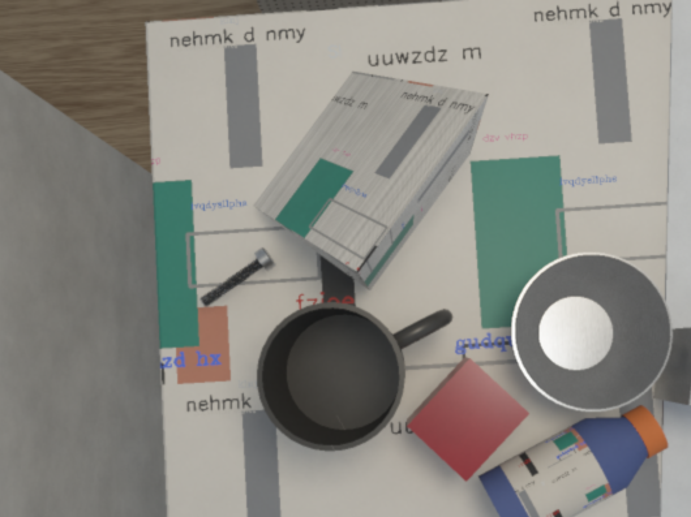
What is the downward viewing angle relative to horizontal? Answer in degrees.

About 81 deg

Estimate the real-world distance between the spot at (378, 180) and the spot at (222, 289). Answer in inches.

About 5.5 inches

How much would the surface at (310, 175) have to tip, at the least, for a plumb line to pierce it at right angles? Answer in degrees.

About 49 deg

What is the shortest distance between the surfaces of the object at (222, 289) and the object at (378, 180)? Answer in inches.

About 0.7 inches

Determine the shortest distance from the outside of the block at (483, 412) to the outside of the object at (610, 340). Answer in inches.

About 0.5 inches

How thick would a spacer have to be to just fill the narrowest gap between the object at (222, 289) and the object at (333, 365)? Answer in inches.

About 1.6 inches

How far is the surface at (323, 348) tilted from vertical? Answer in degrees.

About 90 deg

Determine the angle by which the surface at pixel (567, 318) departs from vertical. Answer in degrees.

About 90 deg

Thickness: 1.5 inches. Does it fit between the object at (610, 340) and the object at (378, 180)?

Yes

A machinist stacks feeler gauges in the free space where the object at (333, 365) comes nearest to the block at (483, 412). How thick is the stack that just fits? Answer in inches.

About 0.4 inches

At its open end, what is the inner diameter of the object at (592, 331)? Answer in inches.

About 3.6 inches

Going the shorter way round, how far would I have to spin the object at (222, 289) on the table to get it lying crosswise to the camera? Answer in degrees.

About 35 deg

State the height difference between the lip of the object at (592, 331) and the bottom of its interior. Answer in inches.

About 1.6 inches

